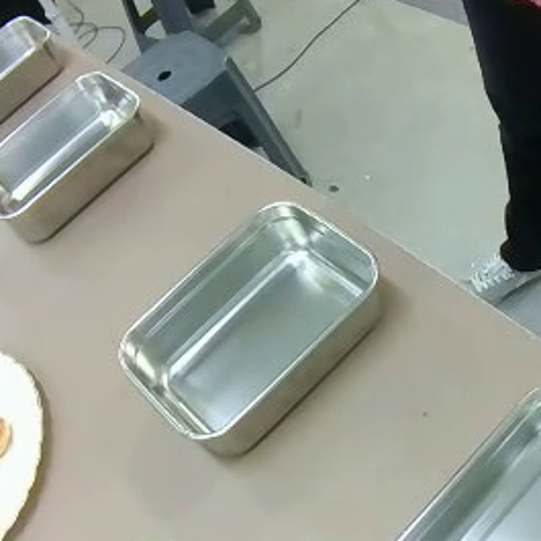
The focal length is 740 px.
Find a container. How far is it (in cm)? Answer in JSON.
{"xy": [231, 348], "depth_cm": 57.8}
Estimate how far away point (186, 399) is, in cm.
56.5
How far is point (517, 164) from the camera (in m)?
1.275
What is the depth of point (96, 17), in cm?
262.4
